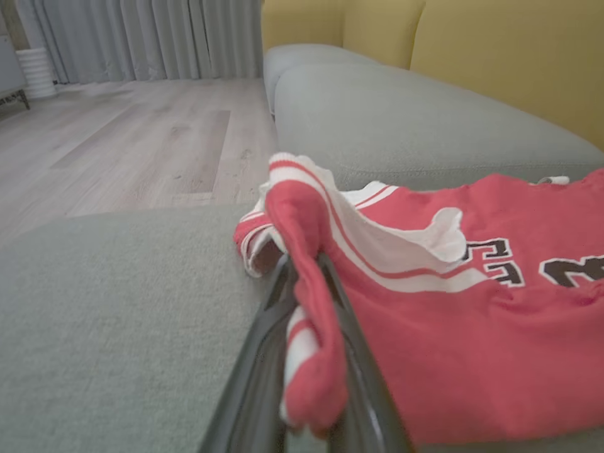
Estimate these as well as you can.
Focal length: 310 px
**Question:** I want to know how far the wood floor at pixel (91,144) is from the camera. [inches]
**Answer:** 60.3

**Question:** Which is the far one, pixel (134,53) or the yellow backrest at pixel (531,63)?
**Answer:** pixel (134,53)

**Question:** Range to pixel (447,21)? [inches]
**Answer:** 43.4

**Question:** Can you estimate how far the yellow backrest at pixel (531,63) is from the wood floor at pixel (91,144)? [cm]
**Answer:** 179.7

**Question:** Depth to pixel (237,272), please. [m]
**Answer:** 0.209

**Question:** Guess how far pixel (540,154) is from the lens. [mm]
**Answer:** 501

